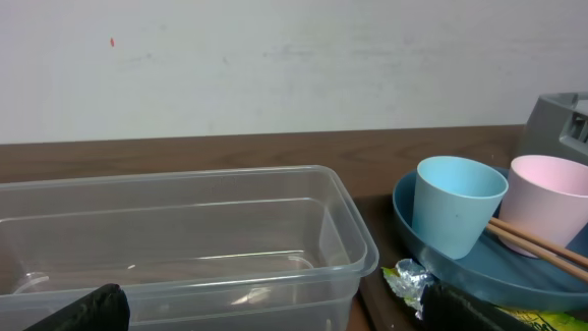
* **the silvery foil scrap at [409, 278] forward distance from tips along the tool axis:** 6.1 in.
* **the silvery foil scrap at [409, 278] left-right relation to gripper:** Right.
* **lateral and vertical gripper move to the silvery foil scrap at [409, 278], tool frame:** 4.7 in to the right and 5.1 in down.
